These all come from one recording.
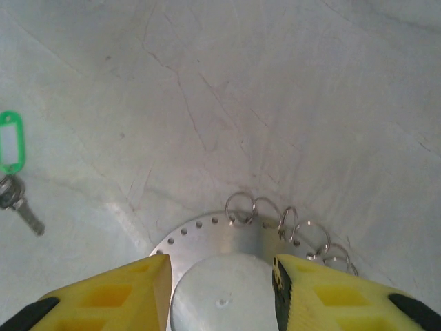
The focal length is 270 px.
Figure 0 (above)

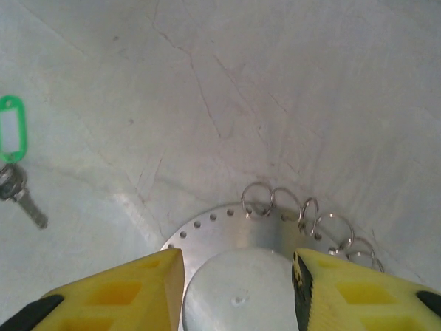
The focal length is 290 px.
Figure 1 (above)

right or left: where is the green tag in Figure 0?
Left
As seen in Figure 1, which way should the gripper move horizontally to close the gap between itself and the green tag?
Left
